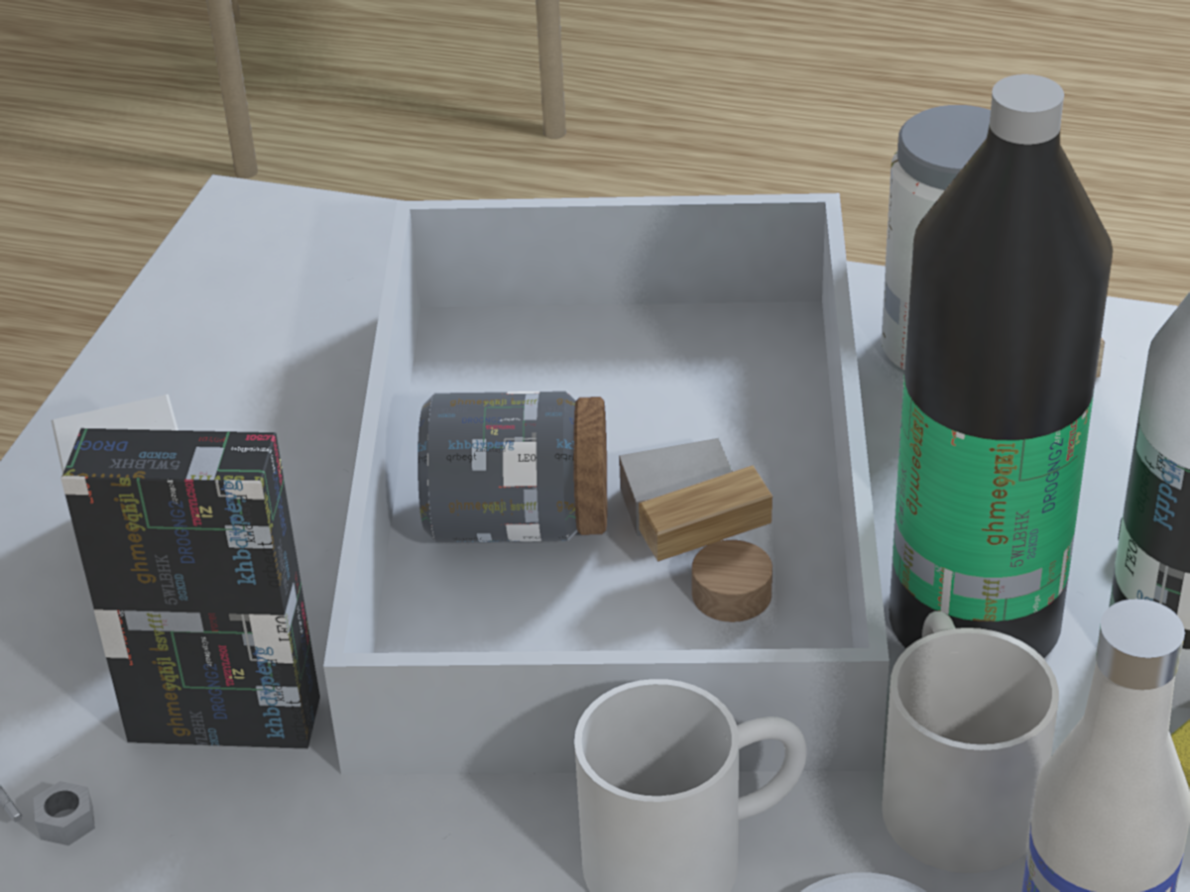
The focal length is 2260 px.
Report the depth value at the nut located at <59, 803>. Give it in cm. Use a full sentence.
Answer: The distance from the camera to the nut located at <59, 803> is 107.7 cm.
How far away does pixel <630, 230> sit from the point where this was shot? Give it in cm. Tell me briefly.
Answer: The scene depth at pixel <630, 230> is 133.2 cm.
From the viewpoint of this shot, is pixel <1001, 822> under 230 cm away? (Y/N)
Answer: Y
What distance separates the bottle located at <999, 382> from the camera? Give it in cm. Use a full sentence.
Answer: The z-distance from the camera to the bottle located at <999, 382> is 100.3 cm.
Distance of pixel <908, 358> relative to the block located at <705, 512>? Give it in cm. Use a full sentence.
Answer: The block located at <705, 512> and pixel <908, 358> sit about 16.2 cm from each other.
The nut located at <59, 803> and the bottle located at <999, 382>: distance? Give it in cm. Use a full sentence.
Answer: distance from the nut located at <59, 803> to the bottle located at <999, 382> is roughly 48.4 cm
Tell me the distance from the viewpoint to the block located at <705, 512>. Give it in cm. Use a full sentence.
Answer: In this image, the depth of the block located at <705, 512> is roughly 115.7 cm.
